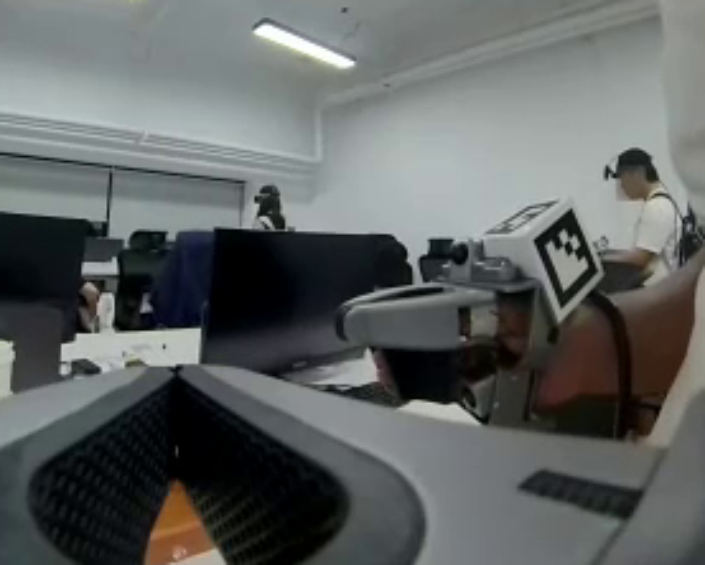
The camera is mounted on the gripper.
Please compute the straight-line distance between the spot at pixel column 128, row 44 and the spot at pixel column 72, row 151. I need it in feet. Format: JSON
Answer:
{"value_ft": 4.4}
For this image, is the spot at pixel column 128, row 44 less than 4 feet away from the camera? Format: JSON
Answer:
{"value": false}
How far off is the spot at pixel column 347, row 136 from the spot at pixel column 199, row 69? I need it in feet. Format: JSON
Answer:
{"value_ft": 6.5}
